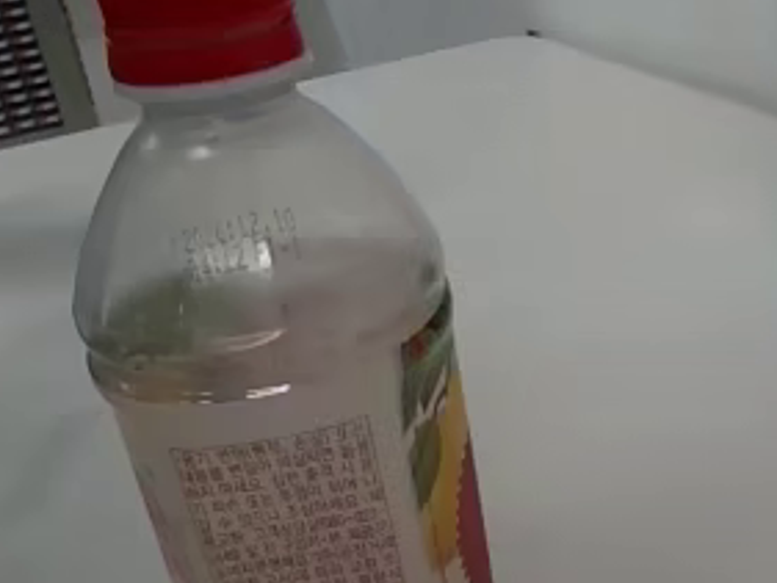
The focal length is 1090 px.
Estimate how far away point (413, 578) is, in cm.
20.6
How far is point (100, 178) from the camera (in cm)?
77.0
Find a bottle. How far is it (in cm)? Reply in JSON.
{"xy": [277, 355], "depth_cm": 17.5}
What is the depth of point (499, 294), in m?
0.531
